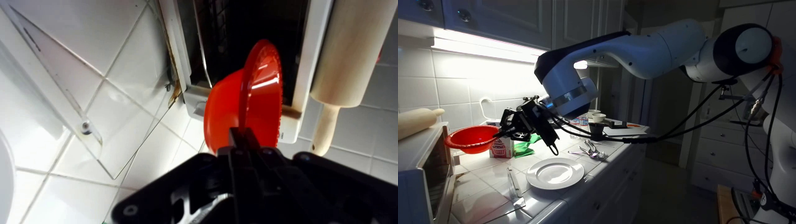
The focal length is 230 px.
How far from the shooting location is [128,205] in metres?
0.09

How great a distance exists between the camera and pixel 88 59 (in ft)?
0.76

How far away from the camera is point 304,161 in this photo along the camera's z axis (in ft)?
0.38

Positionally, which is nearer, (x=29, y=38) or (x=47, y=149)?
(x=29, y=38)

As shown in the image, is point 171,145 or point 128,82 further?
point 171,145

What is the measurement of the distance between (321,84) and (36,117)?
0.30m

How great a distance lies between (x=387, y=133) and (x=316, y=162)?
460mm

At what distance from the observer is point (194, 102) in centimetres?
36.8

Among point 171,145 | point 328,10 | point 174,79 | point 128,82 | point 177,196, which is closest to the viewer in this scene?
point 177,196

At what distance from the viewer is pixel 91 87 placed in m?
0.24

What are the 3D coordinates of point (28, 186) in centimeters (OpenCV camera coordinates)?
(-16.0, 6.7, 21.1)

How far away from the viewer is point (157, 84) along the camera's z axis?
1.115 ft

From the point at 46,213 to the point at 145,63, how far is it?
20.3cm

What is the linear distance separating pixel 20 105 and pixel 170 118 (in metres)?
0.23

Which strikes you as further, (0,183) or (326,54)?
(326,54)

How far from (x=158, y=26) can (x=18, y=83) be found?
18.1 cm

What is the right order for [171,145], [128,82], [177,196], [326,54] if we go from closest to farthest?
[177,196] < [326,54] < [128,82] < [171,145]

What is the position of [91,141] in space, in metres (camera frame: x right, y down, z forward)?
(-0.103, 0.026, 0.215)

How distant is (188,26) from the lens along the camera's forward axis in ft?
1.02

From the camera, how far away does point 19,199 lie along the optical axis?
0.679 ft

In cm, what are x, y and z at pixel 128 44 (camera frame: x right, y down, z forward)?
(-8.7, -8.2, 27.1)

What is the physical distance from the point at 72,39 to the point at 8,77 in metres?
0.06

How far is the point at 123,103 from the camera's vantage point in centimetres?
28.8
